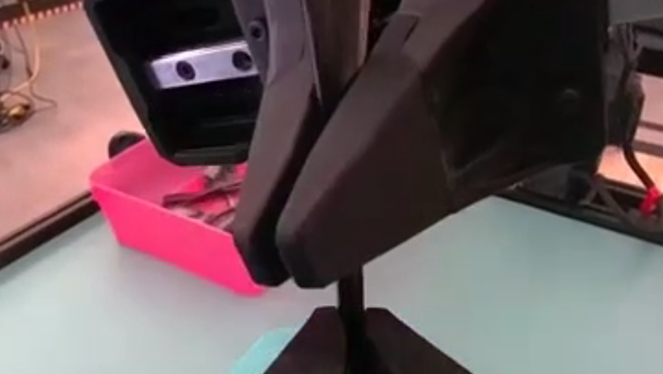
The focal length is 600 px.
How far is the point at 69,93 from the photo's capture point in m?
3.02

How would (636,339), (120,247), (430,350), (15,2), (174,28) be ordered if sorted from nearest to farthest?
1. (430,350)
2. (174,28)
3. (636,339)
4. (120,247)
5. (15,2)

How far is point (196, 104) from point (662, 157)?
57.0 cm

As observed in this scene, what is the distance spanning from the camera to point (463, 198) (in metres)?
0.11

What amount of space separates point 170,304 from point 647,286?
1.238 feet

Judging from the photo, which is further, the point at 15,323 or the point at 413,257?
the point at 413,257

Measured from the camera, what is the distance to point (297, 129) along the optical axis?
97mm

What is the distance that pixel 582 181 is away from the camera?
0.56 meters

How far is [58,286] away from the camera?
48.1cm

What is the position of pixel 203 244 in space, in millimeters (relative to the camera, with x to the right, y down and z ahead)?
(-101, 45, 465)

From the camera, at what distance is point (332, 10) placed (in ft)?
0.33

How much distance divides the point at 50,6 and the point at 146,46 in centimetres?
452.5

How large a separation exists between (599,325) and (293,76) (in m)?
0.41

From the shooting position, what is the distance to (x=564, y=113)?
0.13 metres

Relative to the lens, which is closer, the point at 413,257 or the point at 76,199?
the point at 413,257

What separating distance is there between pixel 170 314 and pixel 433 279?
21.3cm

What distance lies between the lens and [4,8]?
3702 millimetres

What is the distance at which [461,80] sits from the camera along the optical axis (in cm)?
11.4

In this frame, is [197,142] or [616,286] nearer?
[197,142]

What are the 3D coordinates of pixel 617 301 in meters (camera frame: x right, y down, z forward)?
(0.219, 0.088, 0.463)

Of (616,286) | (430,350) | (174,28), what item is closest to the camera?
(430,350)

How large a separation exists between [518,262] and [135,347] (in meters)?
0.32

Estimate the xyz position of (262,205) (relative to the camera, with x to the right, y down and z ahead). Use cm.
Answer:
(-1.0, 0.3, 8.8)
